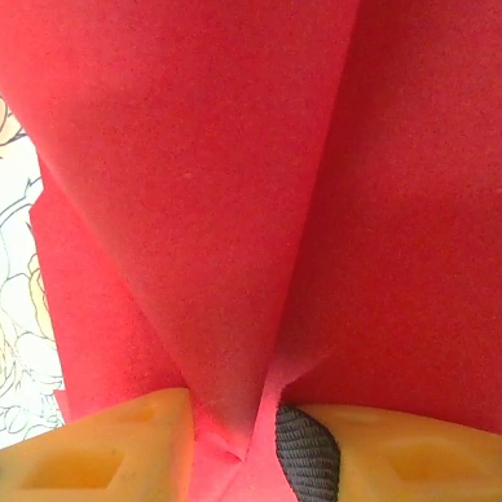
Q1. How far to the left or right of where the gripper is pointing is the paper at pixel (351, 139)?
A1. right 12 mm

